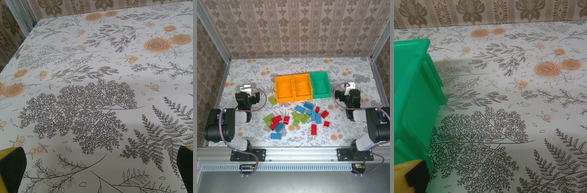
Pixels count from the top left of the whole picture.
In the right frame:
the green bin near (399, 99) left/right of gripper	Left
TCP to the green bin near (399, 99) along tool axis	0.051 meters
